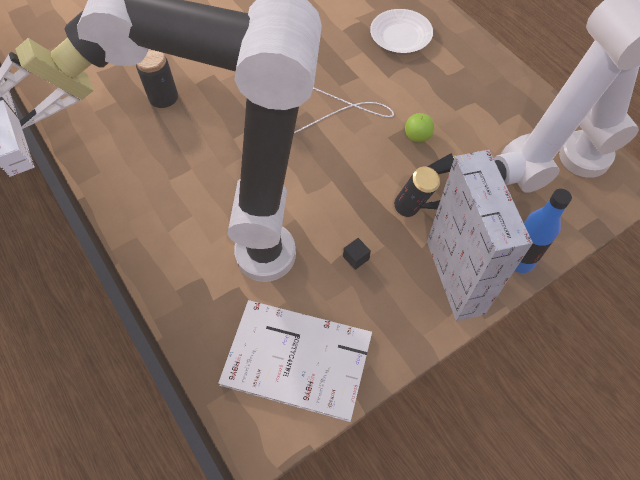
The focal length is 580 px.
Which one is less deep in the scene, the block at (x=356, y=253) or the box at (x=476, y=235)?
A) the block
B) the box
B
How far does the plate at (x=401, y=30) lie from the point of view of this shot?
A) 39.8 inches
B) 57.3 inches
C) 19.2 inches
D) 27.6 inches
B
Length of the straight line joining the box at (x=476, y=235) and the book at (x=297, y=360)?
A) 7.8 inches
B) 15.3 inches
B
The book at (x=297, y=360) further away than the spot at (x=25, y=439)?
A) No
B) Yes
A
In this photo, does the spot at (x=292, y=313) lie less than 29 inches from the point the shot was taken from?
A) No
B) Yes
A
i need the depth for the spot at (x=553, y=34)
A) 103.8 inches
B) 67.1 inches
A
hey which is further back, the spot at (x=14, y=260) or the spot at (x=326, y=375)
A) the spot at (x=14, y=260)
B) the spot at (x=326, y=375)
A
